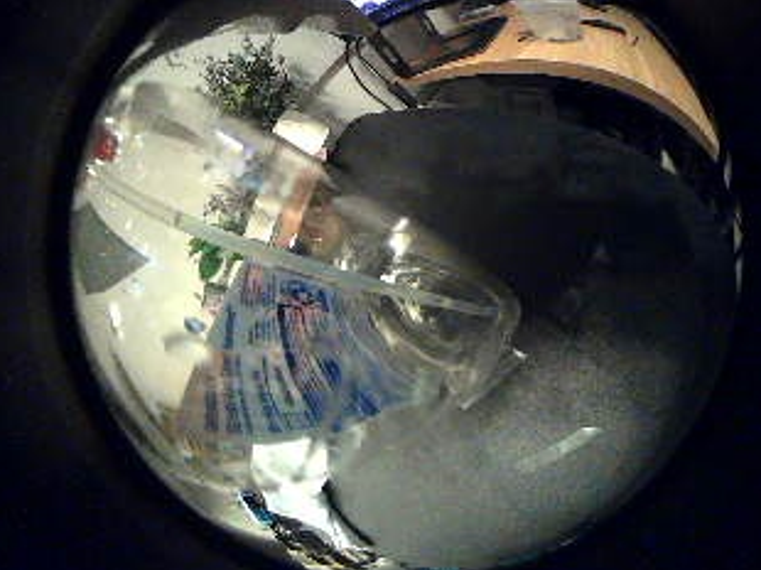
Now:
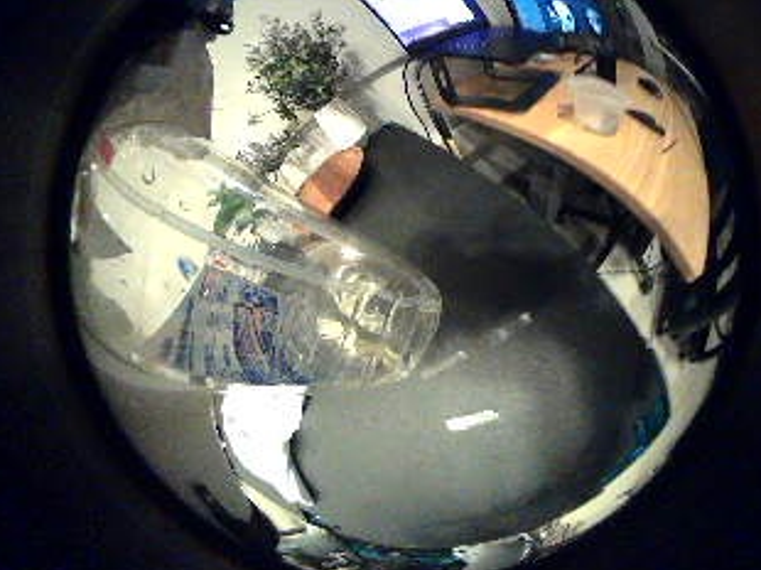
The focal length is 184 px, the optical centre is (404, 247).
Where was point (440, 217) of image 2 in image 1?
[429, 171]
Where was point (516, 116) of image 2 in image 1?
[477, 56]
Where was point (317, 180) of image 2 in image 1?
[294, 198]
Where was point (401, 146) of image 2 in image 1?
[370, 127]
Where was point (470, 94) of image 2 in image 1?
[423, 62]
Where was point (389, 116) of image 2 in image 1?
[351, 115]
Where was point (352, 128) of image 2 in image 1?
[314, 134]
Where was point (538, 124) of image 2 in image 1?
[503, 52]
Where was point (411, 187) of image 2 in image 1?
[386, 159]
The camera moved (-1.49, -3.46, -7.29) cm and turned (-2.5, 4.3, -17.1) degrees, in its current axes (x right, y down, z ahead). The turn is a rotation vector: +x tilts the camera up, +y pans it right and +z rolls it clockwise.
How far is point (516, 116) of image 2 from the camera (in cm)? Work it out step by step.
Same point in image 1: (477, 56)
Lens distortion: too large to triangulate
Estimated depth ≈ 28.4 cm
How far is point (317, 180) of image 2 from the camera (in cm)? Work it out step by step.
Same point in image 1: (294, 198)
Lens distortion: too large to triangulate
Estimated depth ≈ 44.0 cm
